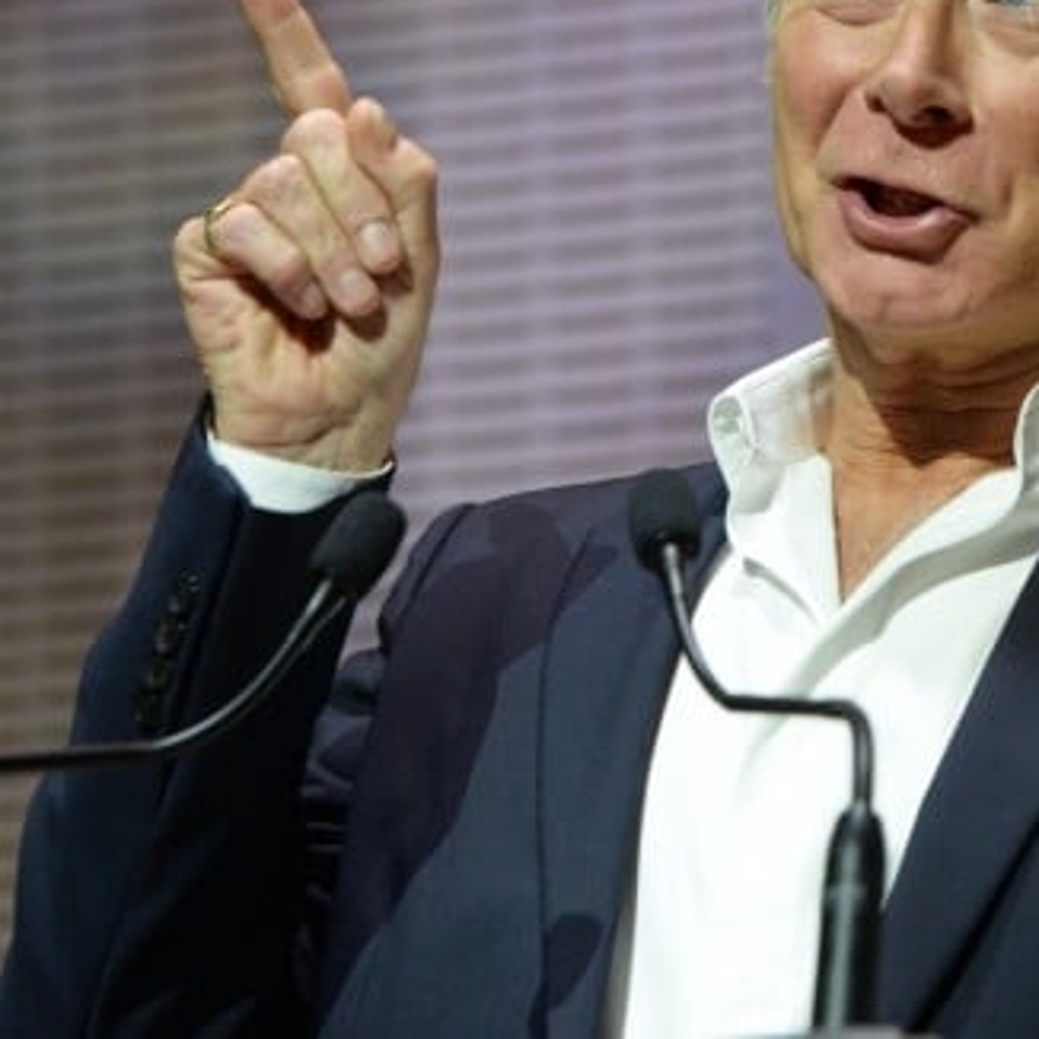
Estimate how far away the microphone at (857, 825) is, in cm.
385.2
